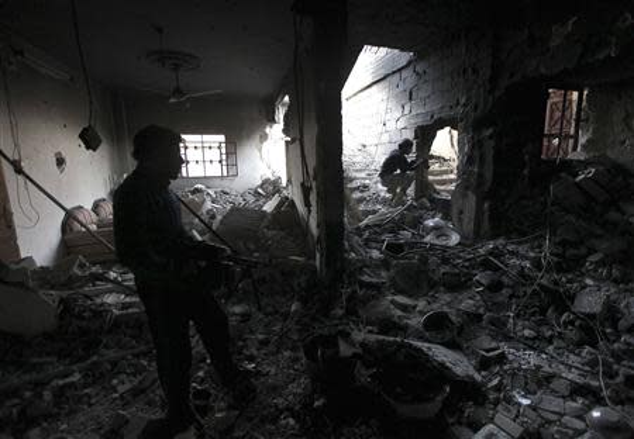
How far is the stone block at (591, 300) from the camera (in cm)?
282.7
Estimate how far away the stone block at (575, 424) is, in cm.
192.1
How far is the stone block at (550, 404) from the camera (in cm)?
206.0
